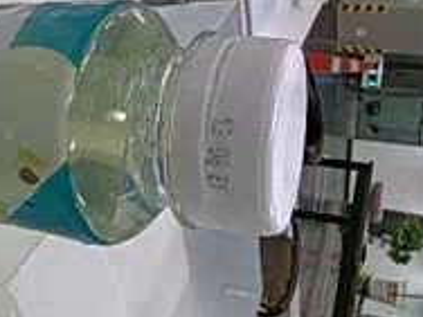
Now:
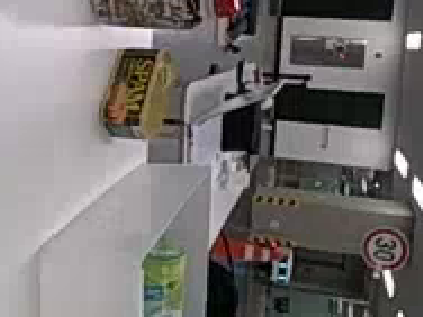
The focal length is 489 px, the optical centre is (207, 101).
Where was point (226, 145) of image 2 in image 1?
out of view
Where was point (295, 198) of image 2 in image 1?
[384, 4]
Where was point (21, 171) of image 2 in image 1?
out of view
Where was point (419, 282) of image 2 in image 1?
out of view
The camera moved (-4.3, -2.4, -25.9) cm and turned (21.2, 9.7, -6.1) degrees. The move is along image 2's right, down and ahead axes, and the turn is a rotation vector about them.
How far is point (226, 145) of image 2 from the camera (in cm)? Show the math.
Match in image 1: out of view, so can't triangulate
Estimated depth ≈ 165.9 cm
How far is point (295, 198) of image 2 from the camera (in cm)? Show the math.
Match in image 1: (384, 4)
Lens distortion: small
Without the rotation = (384, 4) rotated by (-21.2, -9.7, 6.1) degrees = (294, 202)
Parallax in y = 202 − 198 = 4 px, too small to triangulate
Estimated depth ≈ 803.7 cm
